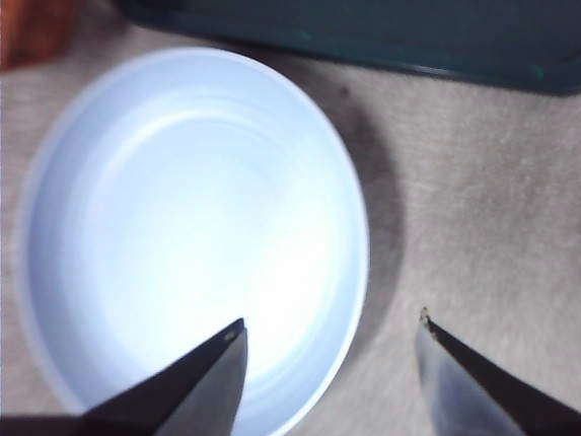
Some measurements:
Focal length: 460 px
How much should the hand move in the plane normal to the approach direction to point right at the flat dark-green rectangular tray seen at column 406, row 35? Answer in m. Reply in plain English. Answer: In the gripper frame, pointing the fingers straight at the flat dark-green rectangular tray seen at column 406, row 35 calls for a shift of 0.033 m right and 0.084 m up.
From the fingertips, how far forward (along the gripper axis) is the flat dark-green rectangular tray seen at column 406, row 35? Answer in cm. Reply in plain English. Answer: For the fingertips to be even with the flat dark-green rectangular tray seen at column 406, row 35, the arm must advance 12.9 cm.
